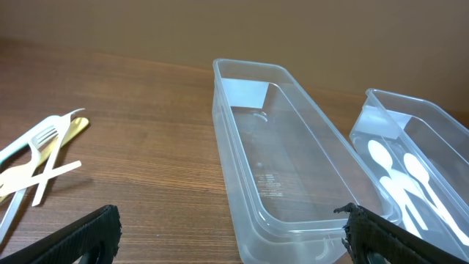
Is the white plastic utensil seen at [414, 167] at a distance of less than 80 cm from the tips of the gripper fingers? -> Yes.
How far ahead of the fingertips, along the approach axis, is the white spoon seen at [378, 151]? -> 29.7 cm.
Would a move to the left bring the gripper in line with the white spoon seen at [378, 151]? -> No.
